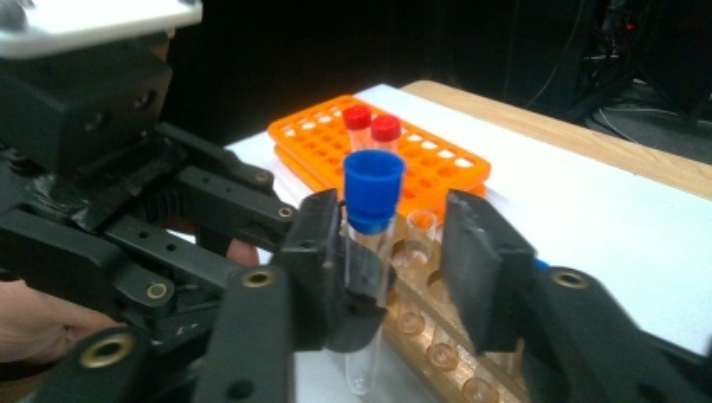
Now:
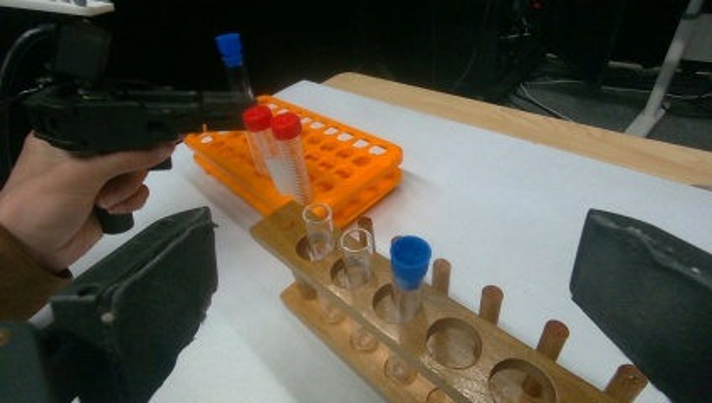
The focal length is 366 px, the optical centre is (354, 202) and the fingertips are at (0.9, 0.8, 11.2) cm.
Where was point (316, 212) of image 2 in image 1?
[418, 219]
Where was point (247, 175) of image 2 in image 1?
[327, 172]
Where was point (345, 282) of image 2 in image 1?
[441, 295]
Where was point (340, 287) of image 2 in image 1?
[433, 297]
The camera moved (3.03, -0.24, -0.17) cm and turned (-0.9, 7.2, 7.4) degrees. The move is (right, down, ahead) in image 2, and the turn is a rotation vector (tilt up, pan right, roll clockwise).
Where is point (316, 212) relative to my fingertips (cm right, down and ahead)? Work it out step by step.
Same point in image 1: (418, 219)
Lens distortion: small
Without the rotation = (418, 219) rotated by (0.9, -7.2, -7.4) degrees = (373, 208)
Shift in x = 373 - 316 = 57 px
Pixels from centre = 373 - 354 = 19 px
Depth = (focal length * move right - pixels from centre * move ahead) / shift = (366 * 3.03 - 19 * (-0.17)) / 57 = (1108.98 - (-3.23)) / 57 = 1112.21 / 57 = 19.5 cm
Right of the camera = (x - centre x) * depth / focal length = (316 - 354) * 19.5 / 366 = -2.0 cm
Down from the camera = (y - centre y) * depth / focal length = (212 - 202) * 19.5 / 366 = 0.5 cm
Offset = (right, down, depth) - fingertips = (-2.0, 0.5, 19.5) - (0.9, 0.8, 11.2) = (-2.9, -0.3, 8.3) cm
Between the fingers? no
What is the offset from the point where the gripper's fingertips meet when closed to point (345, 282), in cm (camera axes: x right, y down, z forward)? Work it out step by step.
Same point in image 1: (441, 295)
Lens distortion: small
Without the rotation = (441, 295) rotated by (0.9, -7.2, -7.4) degrees = (404, 278)
Shift in x = 404 - 345 = 59 px
Pixels from centre = 404 - 354 = 50 px
Depth = (focal length * move right - pixels from centre * move ahead) / shift = (366 * 3.03 - 50 * (-0.17)) / 59 = (1108.98 - (-8.5)) / 59 = 1117.48 / 59 = 18.9 cm
Right of the camera = (x - centre x) * depth / focal length = (345 - 354) * 18.9 / 366 = -0.5 cm
Down from the camera = (y - centre y) * depth / focal length = (282 - 202) * 18.9 / 366 = 4.1 cm
Offset = (right, down, depth) - fingertips = (-0.5, 4.1, 18.9) - (0.9, 0.8, 11.2) = (-1.4, 3.3, 7.7) cm
Between the fingers? no
